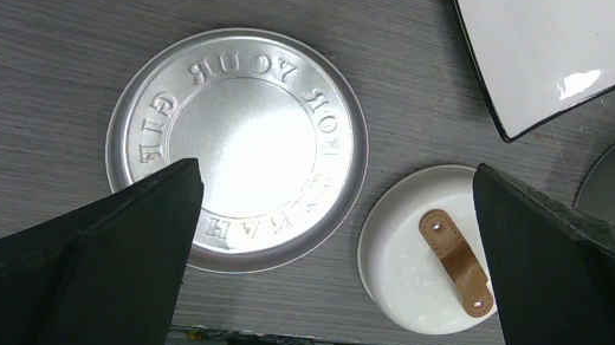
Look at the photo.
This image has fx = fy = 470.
### left or right for the steel disc lid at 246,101
left

### How deep is the steel disc lid relative to the fingertips, in the gripper's pointing direction in cm? Leave out the unit.
8.7

### Relative to my gripper, is the small white dish at 405,278 on the left or the right?
right

